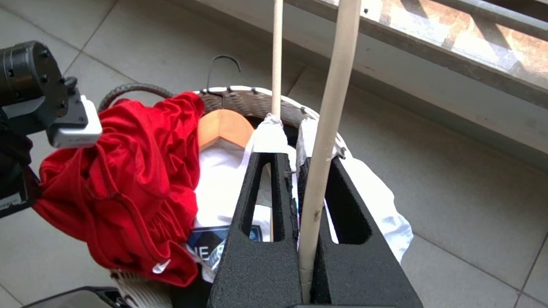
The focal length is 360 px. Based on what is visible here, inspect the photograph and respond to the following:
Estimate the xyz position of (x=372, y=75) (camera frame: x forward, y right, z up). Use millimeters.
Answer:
(749, 199, 161)

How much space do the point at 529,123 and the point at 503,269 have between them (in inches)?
11.10

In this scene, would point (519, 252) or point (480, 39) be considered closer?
point (480, 39)

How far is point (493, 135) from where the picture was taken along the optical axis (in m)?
0.71

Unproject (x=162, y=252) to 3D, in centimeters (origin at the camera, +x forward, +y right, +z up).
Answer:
(41.8, -12.8, -11.2)

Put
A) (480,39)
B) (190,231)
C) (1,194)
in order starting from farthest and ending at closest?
(480,39), (190,231), (1,194)

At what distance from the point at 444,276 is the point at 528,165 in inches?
10.77

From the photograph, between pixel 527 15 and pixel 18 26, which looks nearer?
pixel 527 15

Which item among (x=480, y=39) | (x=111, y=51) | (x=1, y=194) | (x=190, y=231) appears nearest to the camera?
(x=1, y=194)

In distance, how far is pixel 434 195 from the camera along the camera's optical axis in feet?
2.49

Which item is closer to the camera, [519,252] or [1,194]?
[1,194]

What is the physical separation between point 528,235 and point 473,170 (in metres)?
0.15

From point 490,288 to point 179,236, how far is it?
593mm

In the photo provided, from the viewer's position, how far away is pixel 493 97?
593 millimetres

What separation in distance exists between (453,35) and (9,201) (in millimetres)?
593

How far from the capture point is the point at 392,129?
2.636 feet

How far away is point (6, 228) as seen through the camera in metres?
0.89

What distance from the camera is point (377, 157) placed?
0.80 meters

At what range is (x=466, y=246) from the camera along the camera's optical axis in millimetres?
725

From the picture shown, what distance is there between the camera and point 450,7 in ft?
1.83

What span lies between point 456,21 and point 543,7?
0.10 m

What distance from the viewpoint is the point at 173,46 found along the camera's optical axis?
94.2 cm

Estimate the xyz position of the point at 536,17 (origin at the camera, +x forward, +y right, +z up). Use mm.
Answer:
(503, 355, 185)
